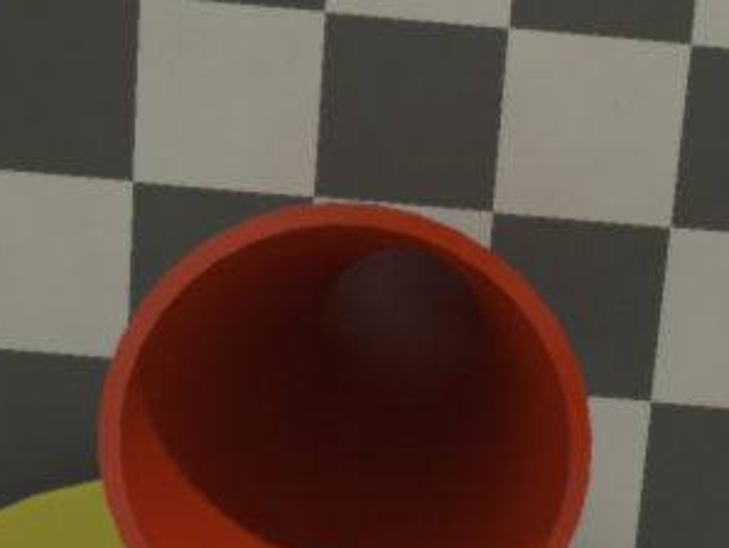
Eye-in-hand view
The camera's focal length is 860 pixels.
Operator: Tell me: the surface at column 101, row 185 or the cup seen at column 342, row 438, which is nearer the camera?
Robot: cup seen at column 342, row 438
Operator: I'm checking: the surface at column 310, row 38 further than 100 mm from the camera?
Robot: yep
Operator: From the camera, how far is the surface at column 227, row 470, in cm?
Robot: 15.8
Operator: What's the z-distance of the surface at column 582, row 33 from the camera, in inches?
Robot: 8.7
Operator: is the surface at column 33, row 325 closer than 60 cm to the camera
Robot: yep
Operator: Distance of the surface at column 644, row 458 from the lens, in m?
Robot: 0.229
